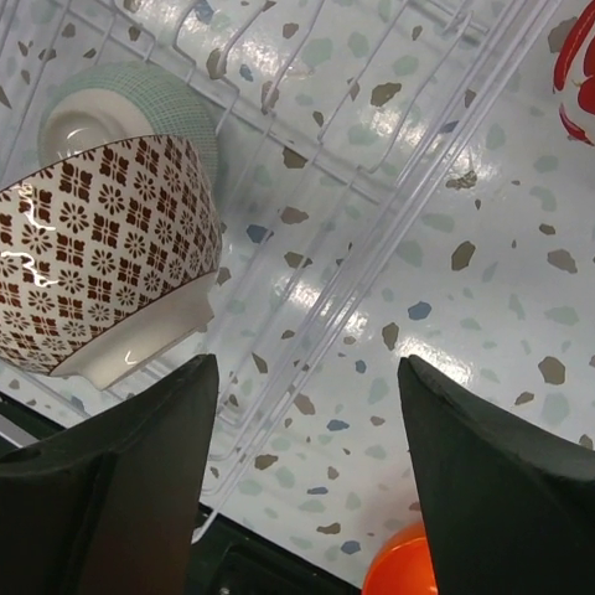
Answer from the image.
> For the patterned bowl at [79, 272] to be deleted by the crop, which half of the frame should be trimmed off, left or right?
Left
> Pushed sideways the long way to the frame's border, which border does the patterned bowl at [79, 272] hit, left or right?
Right
